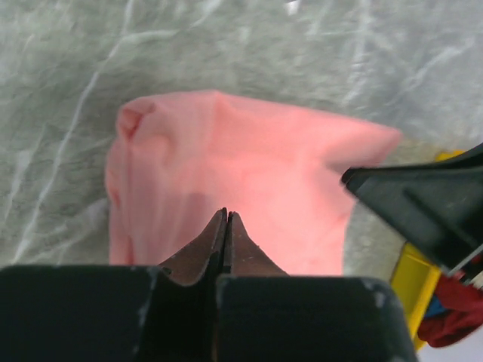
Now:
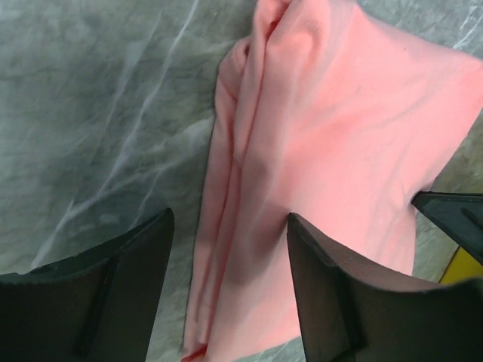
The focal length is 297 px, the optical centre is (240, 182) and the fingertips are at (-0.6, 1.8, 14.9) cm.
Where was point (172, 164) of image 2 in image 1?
[77, 239]
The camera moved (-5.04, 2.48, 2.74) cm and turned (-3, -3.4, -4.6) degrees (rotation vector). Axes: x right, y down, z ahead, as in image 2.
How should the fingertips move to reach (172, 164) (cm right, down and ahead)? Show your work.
Match in image 1: (77, 239)
Lens distortion: small
Without the rotation = (77, 239) rotated by (3, 3.4, 4.6) degrees = (97, 210)
Shift in x = 97 - 172 = -75 px
Pixels from centre = 97 - 240 = -143 px
Depth = (focal length · move right - pixels from centre · move ahead) / shift = (297 · (-5.04) - (-143) · 2.74) / (-75) = (-1496.88 - (-391.82)) / (-75) = -1105.06 / (-75) = 14.7 cm
Right of the camera = (x - centre x) · depth / focal length = (172 - 240) · 14.7 / 297 = -3.4 cm
Down from the camera = (y - centre y) · depth / focal length = (164 - 182) · 14.7 / 297 = -0.9 cm
Offset = (right, down, depth) - fingertips = (-3.4, -0.9, 14.7) - (-0.6, 1.8, 14.9) = (-2.8, -2.7, -0.2) cm
Between the fingers? no
